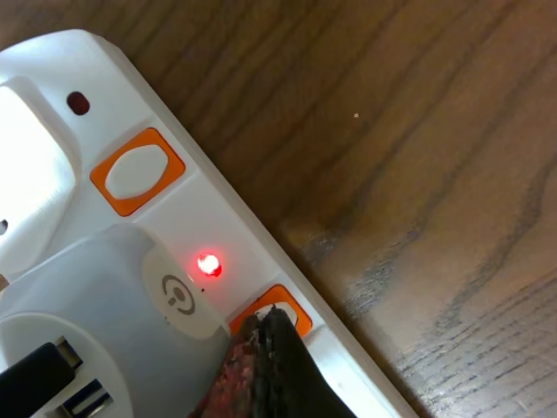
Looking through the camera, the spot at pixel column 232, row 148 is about 11.2 cm away.
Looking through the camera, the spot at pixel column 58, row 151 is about 9.0 cm away.
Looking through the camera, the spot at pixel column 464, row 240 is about 11.1 cm away.
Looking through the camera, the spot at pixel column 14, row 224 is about 9.3 cm away.
